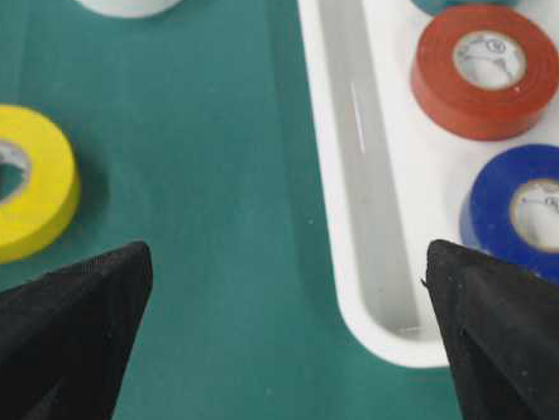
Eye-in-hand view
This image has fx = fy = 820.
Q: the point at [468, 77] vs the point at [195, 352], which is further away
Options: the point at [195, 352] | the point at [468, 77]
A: the point at [468, 77]
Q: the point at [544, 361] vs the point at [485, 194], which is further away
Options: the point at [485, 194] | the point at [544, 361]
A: the point at [485, 194]
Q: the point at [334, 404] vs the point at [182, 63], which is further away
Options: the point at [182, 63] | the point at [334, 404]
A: the point at [182, 63]
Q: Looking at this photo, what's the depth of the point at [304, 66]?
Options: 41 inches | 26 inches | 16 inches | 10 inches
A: 16 inches
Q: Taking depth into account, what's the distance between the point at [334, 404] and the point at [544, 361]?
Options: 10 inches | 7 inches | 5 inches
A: 10 inches
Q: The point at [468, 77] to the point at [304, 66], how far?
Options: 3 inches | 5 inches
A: 3 inches
